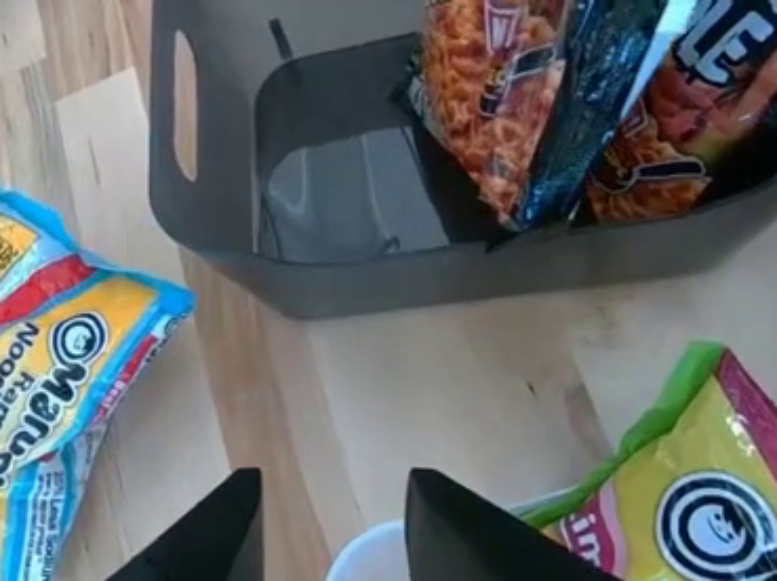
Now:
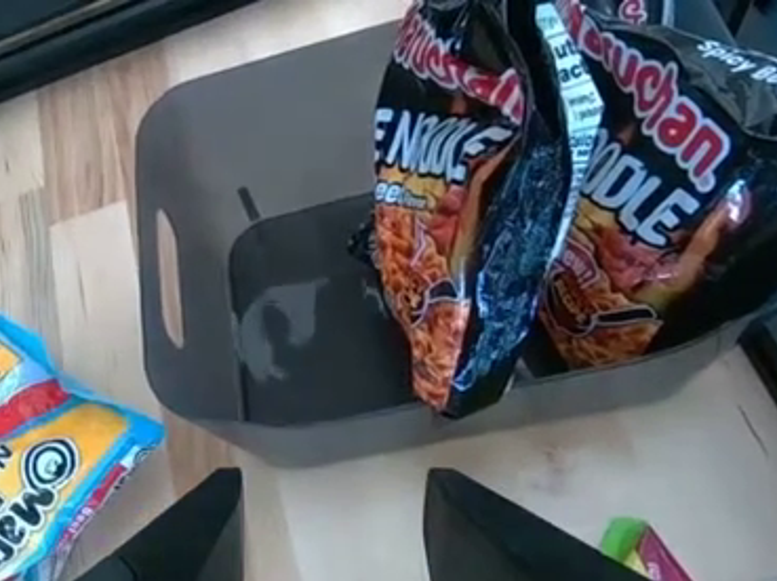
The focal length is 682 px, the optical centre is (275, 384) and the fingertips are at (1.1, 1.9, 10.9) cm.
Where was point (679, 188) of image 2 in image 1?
[752, 11]
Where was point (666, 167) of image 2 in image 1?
out of view
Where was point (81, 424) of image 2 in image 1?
[107, 297]
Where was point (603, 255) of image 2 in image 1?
[654, 97]
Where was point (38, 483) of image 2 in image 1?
[68, 359]
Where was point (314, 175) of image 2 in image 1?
[358, 14]
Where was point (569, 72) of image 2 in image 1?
out of view
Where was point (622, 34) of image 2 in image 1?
out of view
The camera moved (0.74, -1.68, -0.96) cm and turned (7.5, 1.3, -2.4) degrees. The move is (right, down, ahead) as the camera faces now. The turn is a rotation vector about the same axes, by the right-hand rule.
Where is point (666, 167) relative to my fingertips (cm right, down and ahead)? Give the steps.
Match in image 1: out of view, so can't triangulate
Depth by eye: about 18.4 cm
Right of the camera: about 10.7 cm
Down from the camera: about -5.9 cm
From the fingertips = (right, down, depth) - fingertips = (10.7, -5.9, 18.4) - (1.1, 1.9, 10.9) = (9.6, -7.8, 7.5) cm
If I closed now, would that point be between the fingertips? no
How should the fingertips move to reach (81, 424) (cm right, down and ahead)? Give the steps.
Match in image 1: (107, 297)
Lens distortion: small
Without the rotation = (107, 297) rotated by (-7.5, -1.3, 2.4) degrees = (94, 379)
Disparity in y = 379 - 424 = -45 px
Pixels from centre = 379 - 384 = -5 px
Depth = (focal length * move down - pixels from centre * move ahead) / disparity = (682 * (-1.68) - (-5) * (-0.96)) / (-45) = (-1145.76 - 4.8) / (-45) = -1150.56 / (-45) = 25.6 cm
Right of the camera = (x - centre x) * depth / focal length = (81 - 275) * 25.6 / 682 = -7.3 cm
Down from the camera = (y - centre y) * depth / focal length = (424 - 384) * 25.6 / 682 = 1.5 cm
From the fingertips = (right, down, depth) - fingertips = (-7.3, 1.5, 25.6) - (1.1, 1.9, 10.9) = (-8.4, -0.4, 14.7) cm
If I closed now, would that point be between the fingertips? no
